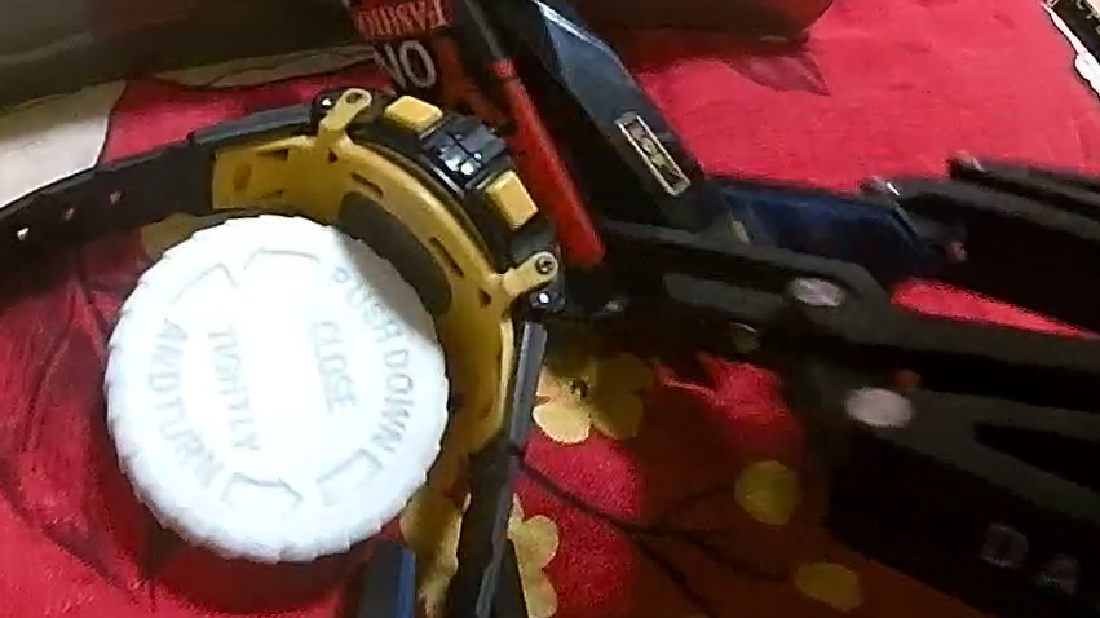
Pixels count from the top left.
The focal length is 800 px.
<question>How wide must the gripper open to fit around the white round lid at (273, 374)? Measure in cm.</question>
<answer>Around 5 cm.</answer>
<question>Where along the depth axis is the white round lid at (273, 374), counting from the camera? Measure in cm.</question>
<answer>Around 10 cm.</answer>
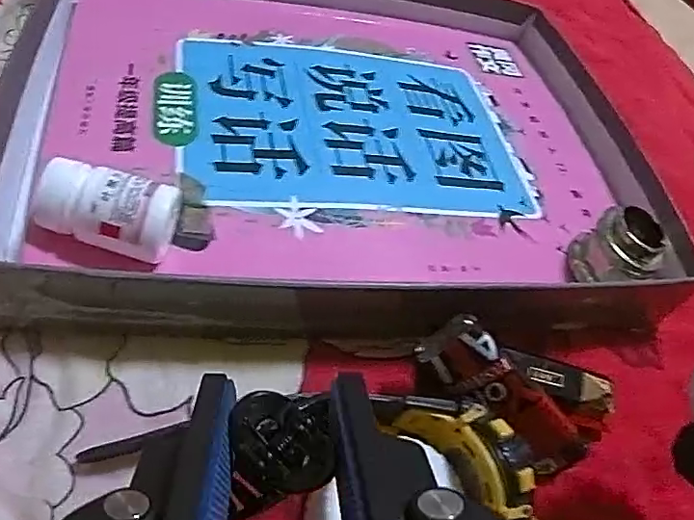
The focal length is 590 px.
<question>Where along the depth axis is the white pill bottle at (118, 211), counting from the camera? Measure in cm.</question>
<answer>Around 18 cm.</answer>
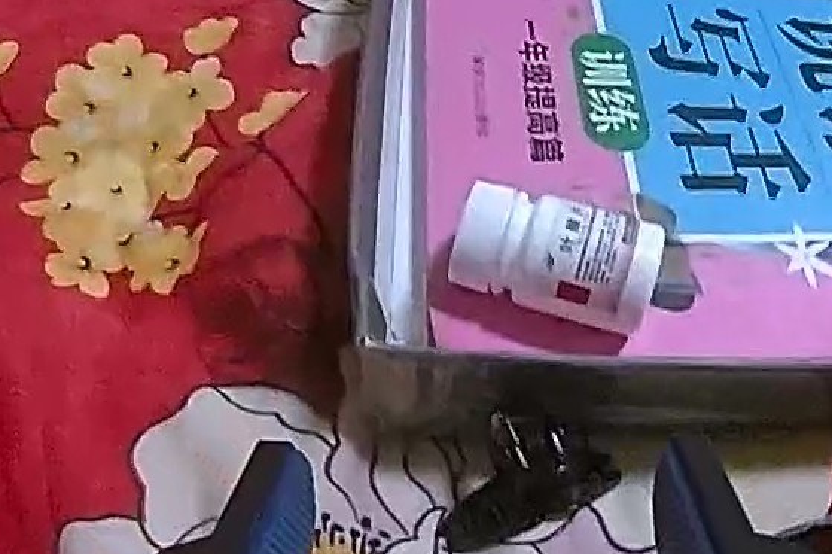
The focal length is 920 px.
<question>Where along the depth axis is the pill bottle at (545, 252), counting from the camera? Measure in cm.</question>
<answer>Around 20 cm.</answer>
